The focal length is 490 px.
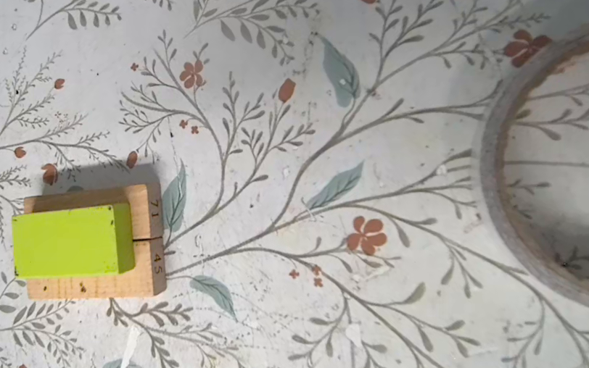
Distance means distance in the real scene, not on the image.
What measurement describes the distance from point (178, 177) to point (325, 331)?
0.095 m

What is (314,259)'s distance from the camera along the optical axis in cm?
22.1

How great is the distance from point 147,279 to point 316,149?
0.096 meters

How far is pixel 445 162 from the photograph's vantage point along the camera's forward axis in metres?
0.212

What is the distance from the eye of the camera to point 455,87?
21.1cm

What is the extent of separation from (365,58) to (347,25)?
0.053 feet

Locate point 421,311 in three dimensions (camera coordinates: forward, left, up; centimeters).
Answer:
(21.3, -4.8, -4.8)

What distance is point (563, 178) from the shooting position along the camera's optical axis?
20.4 centimetres

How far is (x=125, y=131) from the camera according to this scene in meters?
0.240

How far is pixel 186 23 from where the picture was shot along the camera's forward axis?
23.4 centimetres

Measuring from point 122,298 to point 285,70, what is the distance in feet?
0.440

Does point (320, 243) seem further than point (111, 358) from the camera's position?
No

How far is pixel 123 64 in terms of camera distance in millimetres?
240

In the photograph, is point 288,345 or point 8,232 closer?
point 288,345

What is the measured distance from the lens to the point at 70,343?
0.805 ft

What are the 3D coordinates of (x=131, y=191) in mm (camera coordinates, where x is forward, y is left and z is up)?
(224, 79, -3)

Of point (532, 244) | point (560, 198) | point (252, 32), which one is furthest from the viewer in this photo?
point (252, 32)

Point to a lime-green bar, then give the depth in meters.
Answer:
(69,240), 0.213 meters
